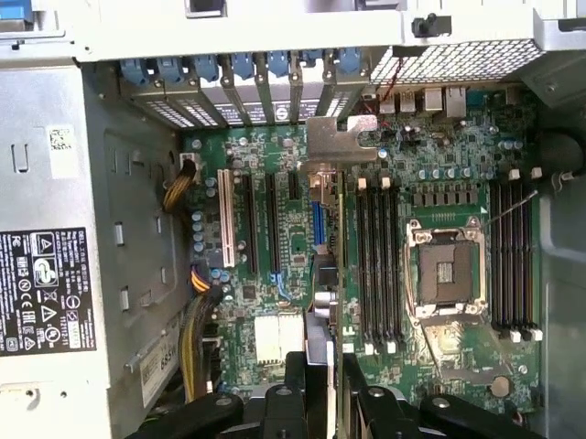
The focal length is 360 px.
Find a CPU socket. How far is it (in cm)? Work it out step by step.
Location: (449, 283)
Edges: (443, 229), (447, 315)
Apparent size = √((447 - 443)² + (315 - 229)²) = 86 px
True size ≈ 7.9 cm
Depth = focal length × true size / apparent size = 360 × 7.9 / 86 = 33.1 cm
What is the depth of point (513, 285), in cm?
33.4
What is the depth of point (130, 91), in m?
0.213
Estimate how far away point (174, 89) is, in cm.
21.3
